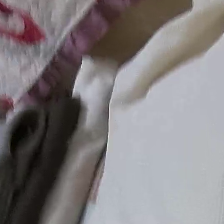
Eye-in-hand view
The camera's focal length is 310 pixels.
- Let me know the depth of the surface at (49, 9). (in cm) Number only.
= 50.3
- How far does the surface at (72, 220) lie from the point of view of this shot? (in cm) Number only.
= 46.4
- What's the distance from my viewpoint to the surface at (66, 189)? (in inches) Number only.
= 18.6
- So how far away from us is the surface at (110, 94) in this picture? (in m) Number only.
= 0.536
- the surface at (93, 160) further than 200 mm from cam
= yes
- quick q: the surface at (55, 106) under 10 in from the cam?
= no
